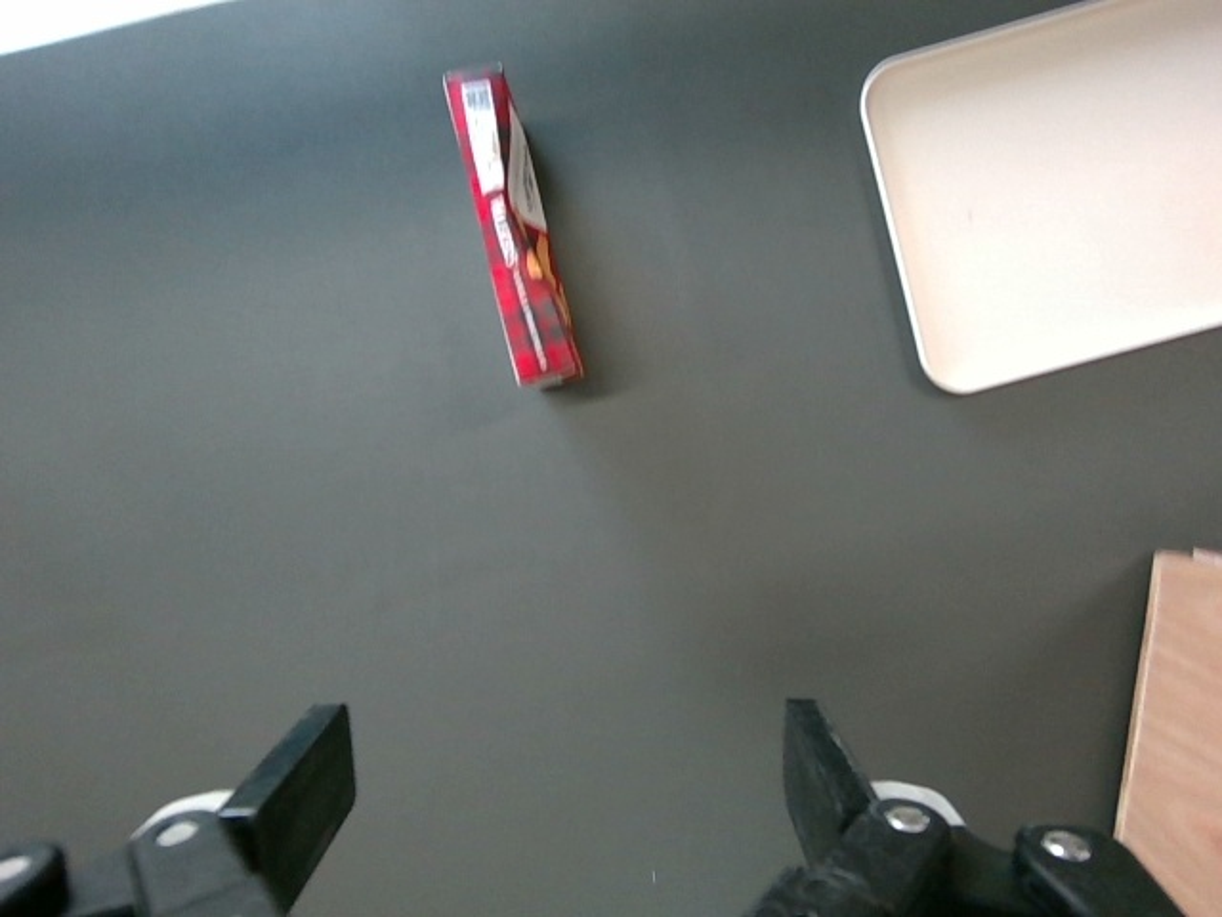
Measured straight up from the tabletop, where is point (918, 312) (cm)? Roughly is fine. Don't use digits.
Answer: zero centimetres
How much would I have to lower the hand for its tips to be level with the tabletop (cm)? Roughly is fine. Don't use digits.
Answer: forty-four centimetres
